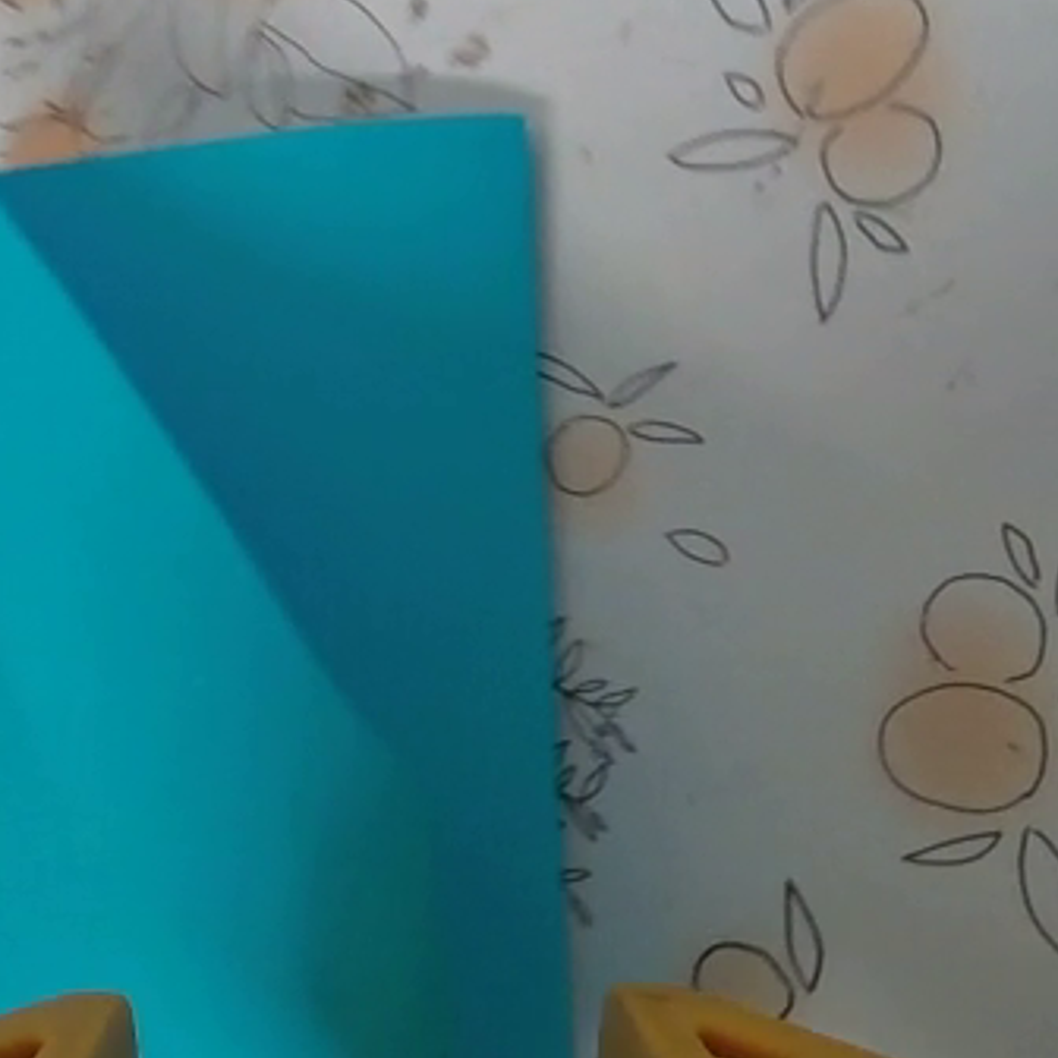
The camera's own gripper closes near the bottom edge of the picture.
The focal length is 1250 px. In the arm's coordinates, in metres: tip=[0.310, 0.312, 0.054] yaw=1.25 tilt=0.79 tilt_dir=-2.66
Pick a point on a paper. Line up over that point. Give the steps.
Paper: at (307, 587)
Going straight down, the gripper lands at: (573, 966)
Offset right in the picture ≈ -0.028 m
Offset up in the picture ≈ 0.038 m
Picture right, in the arm's axes = (cos(yaw), sin(yaw)) = (cos(1.25), sin(1.25)) = (0.315, 0.949)
Picture up, in the arm's axes = (-sin(yaw), cos(yaw)) = (-0.949, 0.315)
Move = offset right × picture right + offset up × picture up = -0.028 × (0.315, 0.949) + 0.038 × (-0.949, 0.315) = (-0.045, -0.015) m
Target = tip + move = (0.310, 0.312) + (-0.045, -0.015) = (0.265, 0.297) m
Distance to move = √((-0.045)² + (-0.015)²) = 0.047 m
Lined up already (within 0.02 m)? 0.047 ≥ 0.02, so no
